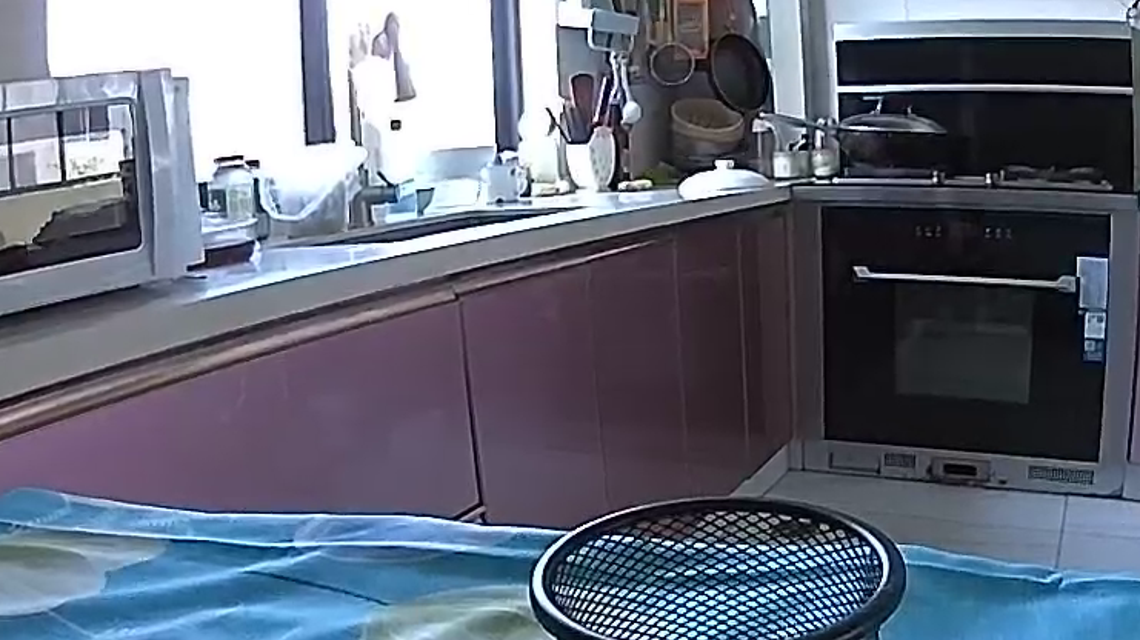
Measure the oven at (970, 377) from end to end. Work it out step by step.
Physical span ≈ 77.1 cm
Edges: (965, 481), (980, 193)
Apparent span = √((980 - 965)² + (481 - 193)²) = 288 px
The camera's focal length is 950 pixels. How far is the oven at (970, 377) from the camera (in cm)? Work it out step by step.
Distance from the camera = focal length · physical span / apparent span = 950 · 77.1 / 288 = 254.3 cm
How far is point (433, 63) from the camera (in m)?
2.23
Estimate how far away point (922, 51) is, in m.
2.65
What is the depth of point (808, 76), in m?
2.86
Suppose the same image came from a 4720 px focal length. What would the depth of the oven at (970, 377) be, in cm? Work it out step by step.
Distance from the camera = focal length · physical span / apparent span = 4720 · 77.1 / 288 = 1263.6 cm
